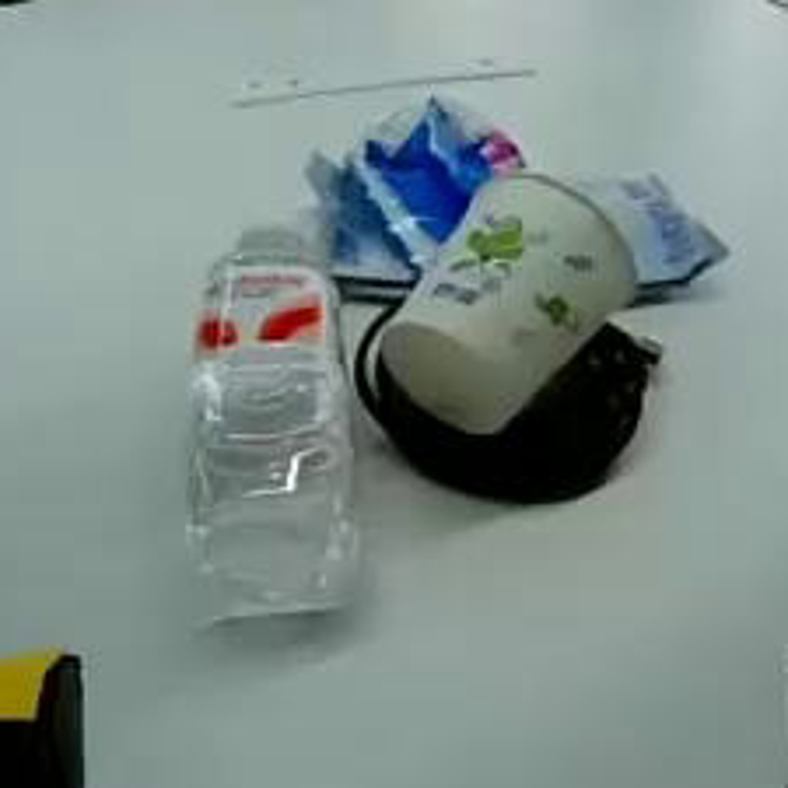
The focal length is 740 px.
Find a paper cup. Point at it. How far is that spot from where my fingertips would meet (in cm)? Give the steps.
Where the fingertips would meet: pixel (421, 618), depth ≈ 12.4 cm
Paper cup: pixel (537, 267), depth ≈ 25.1 cm
Ahead = object depth - fingertip depth = 25.1 - 12.4 = 12.7 cm
Right of the fingertips ≈ 3.7 cm
Down from the fingertips ≈ -7.2 cm
Distance = √(ahead² + right² + down²) = √(12.7² + 3.7² + (-7.2)²) = 15.1 cm
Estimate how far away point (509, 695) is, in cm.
19.9
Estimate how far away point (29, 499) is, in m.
0.235
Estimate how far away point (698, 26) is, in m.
0.970
